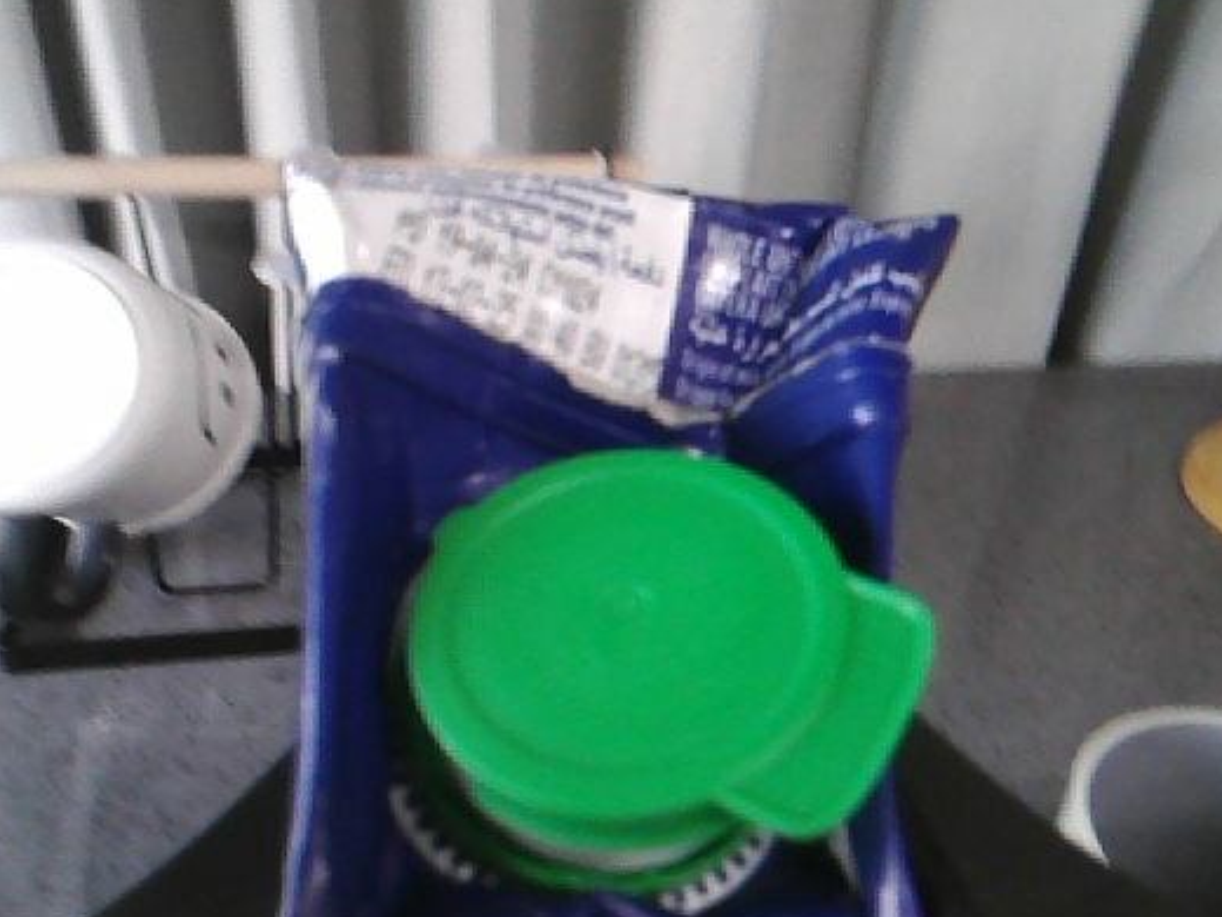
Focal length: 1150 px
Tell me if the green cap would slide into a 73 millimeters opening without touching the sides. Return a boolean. True
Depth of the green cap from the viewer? 72 millimeters.
